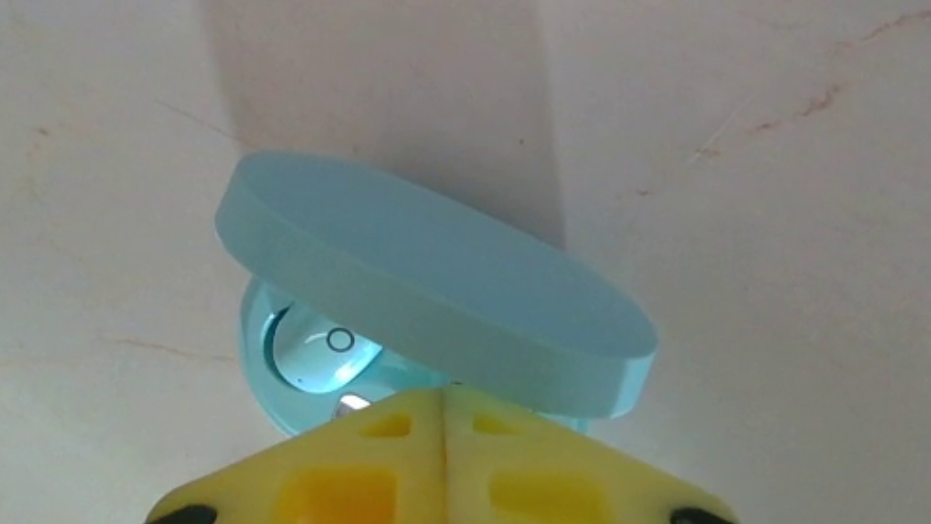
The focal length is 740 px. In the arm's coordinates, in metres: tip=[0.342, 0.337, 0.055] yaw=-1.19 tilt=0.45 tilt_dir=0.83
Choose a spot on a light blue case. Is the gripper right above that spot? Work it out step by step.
Light blue case: at (464, 298)
Spot straight below the gripper: (487, 337)
Error right in the picture ≈ 0.005 m (as if seen from straight overhead; perspective puts the point's pixel left of the landing spot)
Error up in the picture ≈ 0.021 m
Picture right, in the arm's axes = (cos(yaw), sin(yaw)) = (cos(-1.19), sin(-1.19)) = (0.372, -0.928)
Picture up, in the arm's axes = (-sin(yaw), cos(yaw)) = (0.928, 0.372)
Move = error right * picture right + error up * picture up = 0.005 * (0.372, -0.928) + 0.021 * (0.928, 0.372) = (0.021, 0.003) m
New position = tip + move = (0.342, 0.337) + (0.021, 0.003) = (0.363, 0.340) m
Distance to move = sqrt(0.021^2 + 0.003^2) = 0.021 m
Lined up (within 0.02 m)? 0.021 >= 0.02, so no
